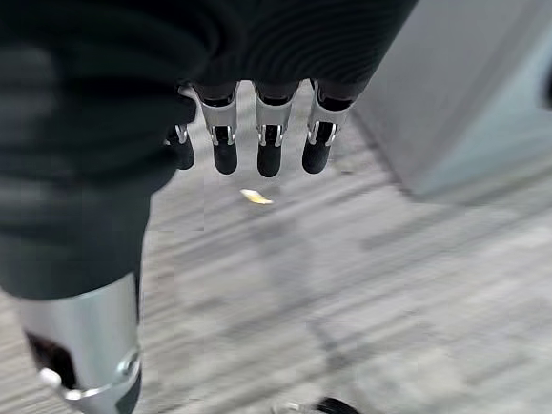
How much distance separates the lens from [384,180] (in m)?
0.740

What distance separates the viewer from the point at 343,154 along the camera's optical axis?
77.4cm

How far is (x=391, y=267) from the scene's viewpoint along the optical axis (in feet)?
2.149

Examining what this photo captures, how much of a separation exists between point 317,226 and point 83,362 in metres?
0.656

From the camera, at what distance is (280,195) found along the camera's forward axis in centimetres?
73.4

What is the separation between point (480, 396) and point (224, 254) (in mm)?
556

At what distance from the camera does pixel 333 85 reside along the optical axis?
0.377ft

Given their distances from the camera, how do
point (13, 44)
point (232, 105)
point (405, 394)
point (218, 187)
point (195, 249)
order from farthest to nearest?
point (218, 187) > point (195, 249) > point (405, 394) > point (232, 105) > point (13, 44)

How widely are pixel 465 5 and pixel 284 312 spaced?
22.41 inches

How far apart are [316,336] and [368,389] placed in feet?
0.422

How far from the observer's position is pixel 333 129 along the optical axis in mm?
162

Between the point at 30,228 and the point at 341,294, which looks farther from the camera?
the point at 341,294

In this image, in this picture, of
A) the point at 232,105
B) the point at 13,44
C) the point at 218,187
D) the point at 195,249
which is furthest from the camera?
the point at 218,187

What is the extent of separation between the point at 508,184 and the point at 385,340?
0.456m

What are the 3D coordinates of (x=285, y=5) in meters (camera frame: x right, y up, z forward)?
(0.002, 0.047, 0.074)

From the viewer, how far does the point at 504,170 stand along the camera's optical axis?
0.743 metres

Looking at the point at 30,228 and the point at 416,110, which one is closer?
the point at 30,228

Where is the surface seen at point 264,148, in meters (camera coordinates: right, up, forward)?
(-0.008, 0.039, 0.204)

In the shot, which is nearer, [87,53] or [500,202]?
[87,53]

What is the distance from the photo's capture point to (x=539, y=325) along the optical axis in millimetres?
599

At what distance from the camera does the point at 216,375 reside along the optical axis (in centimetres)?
57.3

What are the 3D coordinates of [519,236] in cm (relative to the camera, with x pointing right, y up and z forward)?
(51.2, -6.4, 67.7)

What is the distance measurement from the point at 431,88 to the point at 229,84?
530 mm
